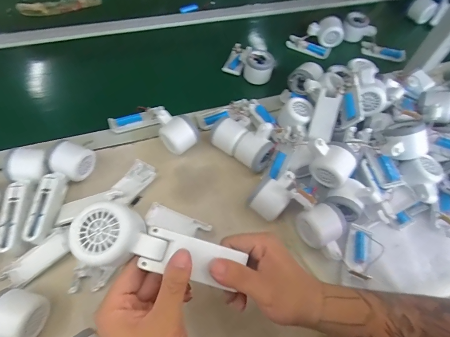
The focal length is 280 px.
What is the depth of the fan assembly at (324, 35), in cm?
70.9
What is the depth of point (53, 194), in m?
0.419
